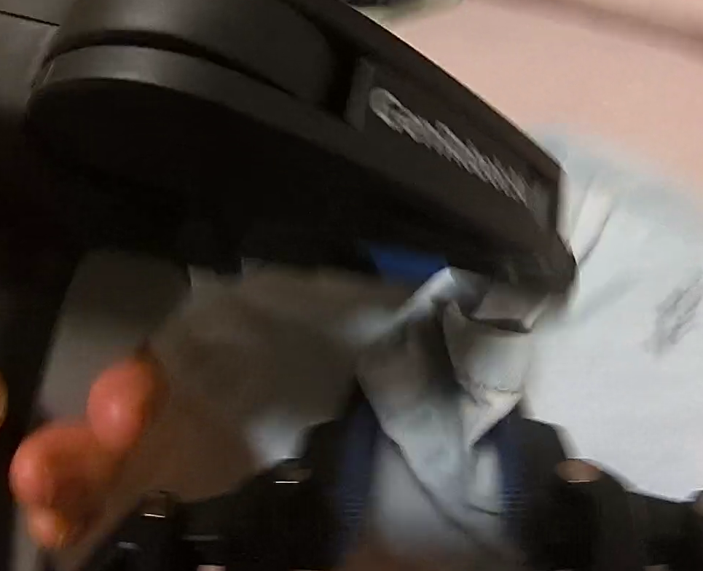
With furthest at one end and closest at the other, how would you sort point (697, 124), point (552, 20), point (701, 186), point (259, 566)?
point (552, 20)
point (697, 124)
point (701, 186)
point (259, 566)

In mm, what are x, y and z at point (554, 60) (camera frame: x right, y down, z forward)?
(191, -223, 367)

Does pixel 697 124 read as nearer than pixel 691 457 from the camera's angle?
No

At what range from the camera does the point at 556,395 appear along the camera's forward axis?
150mm

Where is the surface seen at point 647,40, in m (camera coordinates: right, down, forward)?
(0.333, -0.293, 0.383)

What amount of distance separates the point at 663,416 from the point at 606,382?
0.028 m

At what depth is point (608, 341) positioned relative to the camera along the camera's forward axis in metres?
0.162

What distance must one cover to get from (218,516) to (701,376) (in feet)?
0.588

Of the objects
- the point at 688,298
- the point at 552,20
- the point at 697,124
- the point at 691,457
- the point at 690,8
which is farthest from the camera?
the point at 552,20

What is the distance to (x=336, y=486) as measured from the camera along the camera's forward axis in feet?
0.257

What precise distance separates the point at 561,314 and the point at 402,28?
1.337 feet

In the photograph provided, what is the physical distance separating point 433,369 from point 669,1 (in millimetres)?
535

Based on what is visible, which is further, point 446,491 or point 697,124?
point 697,124

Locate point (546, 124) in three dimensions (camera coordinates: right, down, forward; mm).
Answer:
(136, -116, 286)

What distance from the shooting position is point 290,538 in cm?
7.2

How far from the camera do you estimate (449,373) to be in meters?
0.134

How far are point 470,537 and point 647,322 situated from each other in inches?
4.71

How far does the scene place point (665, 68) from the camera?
0.345m

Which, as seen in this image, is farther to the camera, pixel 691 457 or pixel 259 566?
pixel 691 457

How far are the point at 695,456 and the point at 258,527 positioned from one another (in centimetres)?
15.4

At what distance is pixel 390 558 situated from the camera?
12.7cm

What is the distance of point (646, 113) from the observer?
0.286 m

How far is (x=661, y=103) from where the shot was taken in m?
0.296
